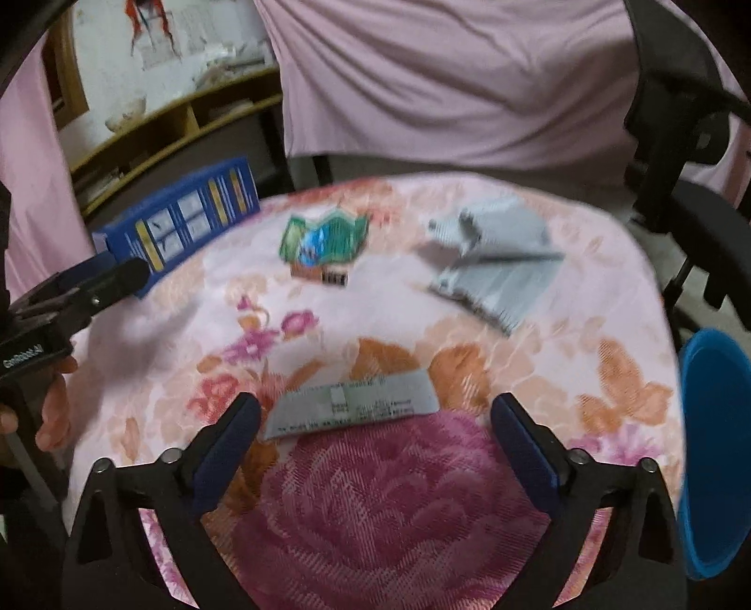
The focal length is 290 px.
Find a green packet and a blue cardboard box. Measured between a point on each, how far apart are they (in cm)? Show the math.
Green packet: pixel (334, 238), depth ≈ 22.2 cm
Blue cardboard box: pixel (178, 219), depth ≈ 23.0 cm
Offset in the image plane ≈ 16.8 cm
Depth offset = 23.0 - 22.2 = 0.8 cm
Straight-line distance = √(offset in the image plane² + depth offset²) = √(16.8² + 0.8²) = 16.8 cm
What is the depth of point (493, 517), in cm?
8.2
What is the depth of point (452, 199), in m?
0.243
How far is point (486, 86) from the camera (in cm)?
61.9
